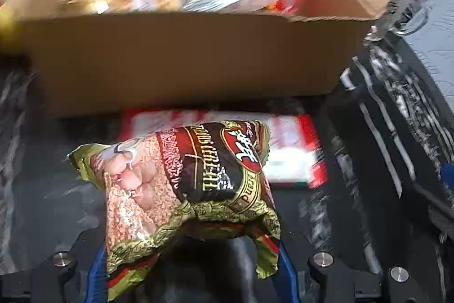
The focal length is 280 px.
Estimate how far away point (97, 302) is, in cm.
6.9
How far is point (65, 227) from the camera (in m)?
0.15
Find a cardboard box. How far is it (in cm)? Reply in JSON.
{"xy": [109, 61], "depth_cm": 14.5}
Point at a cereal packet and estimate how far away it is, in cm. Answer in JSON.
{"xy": [196, 181], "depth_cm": 10.1}
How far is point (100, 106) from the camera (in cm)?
18.1
